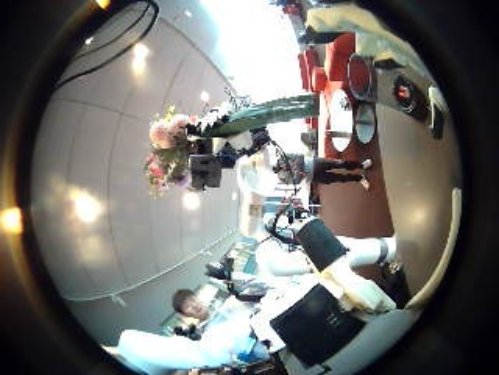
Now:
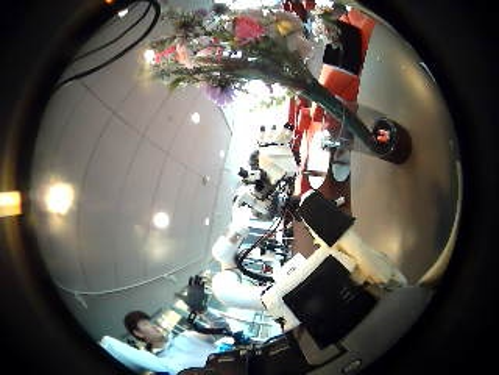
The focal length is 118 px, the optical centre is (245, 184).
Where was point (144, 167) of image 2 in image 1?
hidden
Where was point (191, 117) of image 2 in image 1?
[200, 97]
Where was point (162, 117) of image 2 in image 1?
[172, 104]
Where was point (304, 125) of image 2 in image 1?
[321, 85]
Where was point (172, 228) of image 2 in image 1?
[203, 209]
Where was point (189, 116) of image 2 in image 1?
[198, 96]
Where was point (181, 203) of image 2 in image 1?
hidden
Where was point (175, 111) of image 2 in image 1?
[182, 95]
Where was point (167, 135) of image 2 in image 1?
hidden
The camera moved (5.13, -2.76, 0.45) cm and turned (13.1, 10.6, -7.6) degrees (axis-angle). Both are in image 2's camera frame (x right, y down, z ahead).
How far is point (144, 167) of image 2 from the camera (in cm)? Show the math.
Match in image 1: hidden, so can't triangulate
Depth by eye: about 143.1 cm
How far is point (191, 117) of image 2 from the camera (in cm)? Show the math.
Match in image 1: (200, 97)
Lens distortion: too large to triangulate
Depth by eye: about 241.2 cm
